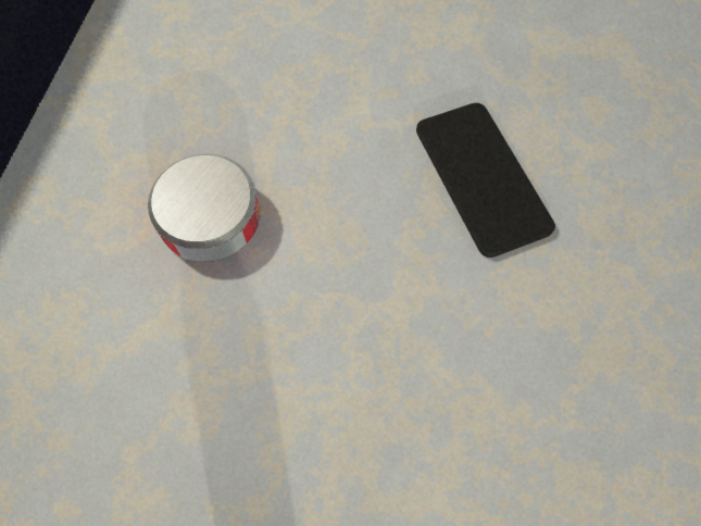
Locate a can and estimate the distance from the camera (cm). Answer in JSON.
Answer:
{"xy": [204, 208], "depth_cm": 45.8}

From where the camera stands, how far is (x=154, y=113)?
534mm

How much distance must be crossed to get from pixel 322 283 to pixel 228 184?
10.8 cm

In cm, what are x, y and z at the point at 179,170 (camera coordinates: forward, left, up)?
(47.1, 13.7, 7.4)

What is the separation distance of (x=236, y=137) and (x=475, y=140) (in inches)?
8.37

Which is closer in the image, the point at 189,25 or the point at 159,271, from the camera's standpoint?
the point at 159,271

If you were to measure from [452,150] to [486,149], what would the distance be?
30mm

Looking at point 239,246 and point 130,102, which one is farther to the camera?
point 130,102

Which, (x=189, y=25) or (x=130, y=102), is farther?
(x=189, y=25)

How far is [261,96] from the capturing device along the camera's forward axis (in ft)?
1.781

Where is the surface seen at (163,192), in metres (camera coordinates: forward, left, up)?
(0.463, 0.147, 0.055)

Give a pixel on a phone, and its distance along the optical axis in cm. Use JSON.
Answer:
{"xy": [485, 179], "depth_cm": 50.3}

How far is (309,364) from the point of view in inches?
17.64

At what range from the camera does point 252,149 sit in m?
0.521

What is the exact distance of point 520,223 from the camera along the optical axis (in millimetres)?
487

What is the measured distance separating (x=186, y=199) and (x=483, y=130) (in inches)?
10.34

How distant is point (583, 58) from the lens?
1.856 feet

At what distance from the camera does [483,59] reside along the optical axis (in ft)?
1.848

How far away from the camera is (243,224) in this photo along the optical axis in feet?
1.498
